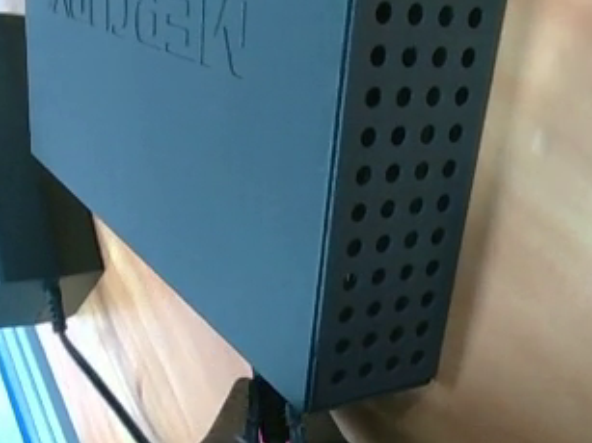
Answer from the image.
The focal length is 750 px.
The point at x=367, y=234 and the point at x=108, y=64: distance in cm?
8cm.
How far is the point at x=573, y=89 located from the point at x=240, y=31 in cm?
5cm.
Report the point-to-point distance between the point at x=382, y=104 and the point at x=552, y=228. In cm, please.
3cm.
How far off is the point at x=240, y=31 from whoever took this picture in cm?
11cm.
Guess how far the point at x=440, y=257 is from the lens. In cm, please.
11cm.
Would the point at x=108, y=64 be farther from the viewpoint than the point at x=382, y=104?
Yes.
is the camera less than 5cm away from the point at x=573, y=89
No.
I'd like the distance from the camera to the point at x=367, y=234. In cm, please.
10cm.
